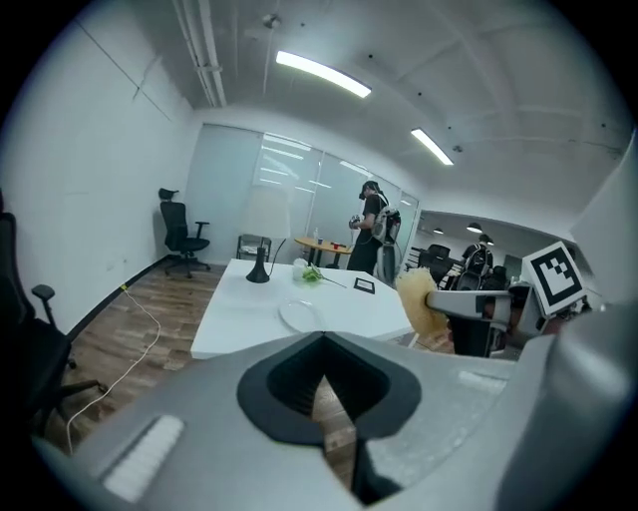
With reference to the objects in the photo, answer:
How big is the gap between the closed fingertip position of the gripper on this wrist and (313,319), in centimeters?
32.6

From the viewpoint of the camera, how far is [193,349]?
208mm

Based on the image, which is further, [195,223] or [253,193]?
[195,223]

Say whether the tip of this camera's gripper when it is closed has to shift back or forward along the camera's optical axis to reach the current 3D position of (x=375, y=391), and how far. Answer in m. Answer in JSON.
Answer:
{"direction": "back", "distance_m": 0.056}

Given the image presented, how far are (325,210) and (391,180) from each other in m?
1.738

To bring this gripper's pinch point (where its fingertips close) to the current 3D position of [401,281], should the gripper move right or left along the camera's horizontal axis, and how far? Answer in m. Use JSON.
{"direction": "right", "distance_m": 0.103}

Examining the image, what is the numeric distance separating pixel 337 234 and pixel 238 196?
1861mm

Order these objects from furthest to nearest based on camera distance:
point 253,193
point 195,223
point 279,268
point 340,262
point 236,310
point 340,262, point 195,223, point 279,268, point 253,193, point 236,310

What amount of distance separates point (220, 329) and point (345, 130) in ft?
10.909

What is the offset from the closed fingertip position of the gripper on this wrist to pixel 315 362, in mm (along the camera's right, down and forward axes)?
(-11, 17, -22)

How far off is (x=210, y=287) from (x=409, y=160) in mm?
4605

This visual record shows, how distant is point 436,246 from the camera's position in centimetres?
168.0

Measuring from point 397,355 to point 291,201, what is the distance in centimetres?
261.9

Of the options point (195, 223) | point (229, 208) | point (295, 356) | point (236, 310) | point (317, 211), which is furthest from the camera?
point (317, 211)

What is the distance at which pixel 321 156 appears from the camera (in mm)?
2380

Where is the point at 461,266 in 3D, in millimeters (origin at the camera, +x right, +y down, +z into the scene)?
(2303, 163, 1945)

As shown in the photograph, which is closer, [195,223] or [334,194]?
[195,223]

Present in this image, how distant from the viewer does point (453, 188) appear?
262.9 cm

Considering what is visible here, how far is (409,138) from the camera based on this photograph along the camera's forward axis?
242.4cm

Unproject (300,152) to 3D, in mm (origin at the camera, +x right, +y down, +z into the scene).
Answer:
(-342, -1784, 2247)

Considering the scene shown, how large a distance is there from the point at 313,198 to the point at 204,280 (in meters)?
2.139

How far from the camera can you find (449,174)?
2667 millimetres

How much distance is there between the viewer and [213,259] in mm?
2186

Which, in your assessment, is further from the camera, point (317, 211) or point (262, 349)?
point (317, 211)

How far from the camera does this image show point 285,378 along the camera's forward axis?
60mm

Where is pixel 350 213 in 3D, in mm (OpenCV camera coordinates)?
(584, -868, 2871)

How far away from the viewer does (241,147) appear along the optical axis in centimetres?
191.1
